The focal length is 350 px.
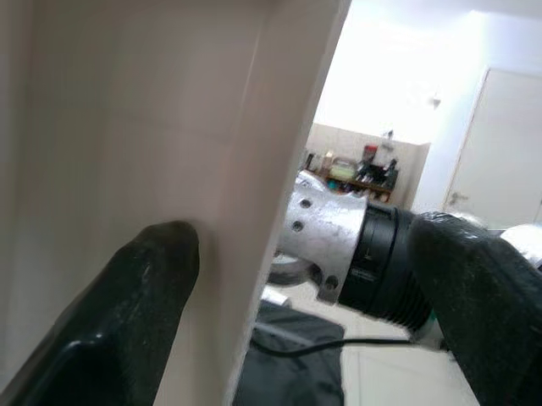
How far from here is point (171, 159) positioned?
0.351 ft

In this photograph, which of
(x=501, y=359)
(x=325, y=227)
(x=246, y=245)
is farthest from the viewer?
(x=325, y=227)

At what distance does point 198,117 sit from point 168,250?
50 millimetres

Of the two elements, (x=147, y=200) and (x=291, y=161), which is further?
(x=147, y=200)

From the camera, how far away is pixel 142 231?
3.13 inches

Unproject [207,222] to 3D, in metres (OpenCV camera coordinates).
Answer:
(-0.022, 0.006, 0.108)

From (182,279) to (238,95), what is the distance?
2.29 inches

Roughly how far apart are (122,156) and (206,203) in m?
0.03

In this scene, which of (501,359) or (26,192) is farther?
(26,192)

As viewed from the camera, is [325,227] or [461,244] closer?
[461,244]

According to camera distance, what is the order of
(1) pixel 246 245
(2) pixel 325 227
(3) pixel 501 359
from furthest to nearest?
1. (2) pixel 325 227
2. (1) pixel 246 245
3. (3) pixel 501 359

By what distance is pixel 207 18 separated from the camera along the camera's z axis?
0.10 meters

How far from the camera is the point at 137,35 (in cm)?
10.1

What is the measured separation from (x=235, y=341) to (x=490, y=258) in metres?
0.06

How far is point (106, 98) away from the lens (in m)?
0.10

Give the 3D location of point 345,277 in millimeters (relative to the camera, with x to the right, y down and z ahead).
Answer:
(38, 42, 193)

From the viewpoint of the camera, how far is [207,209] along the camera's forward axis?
0.354 feet

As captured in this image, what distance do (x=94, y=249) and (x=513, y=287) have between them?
0.11 meters

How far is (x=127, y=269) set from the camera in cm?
6.5

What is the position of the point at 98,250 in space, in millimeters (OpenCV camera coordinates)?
(-58, 15, 109)

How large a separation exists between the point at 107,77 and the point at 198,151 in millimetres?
35

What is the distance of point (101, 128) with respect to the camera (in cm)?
10.4

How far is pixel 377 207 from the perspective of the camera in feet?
0.69
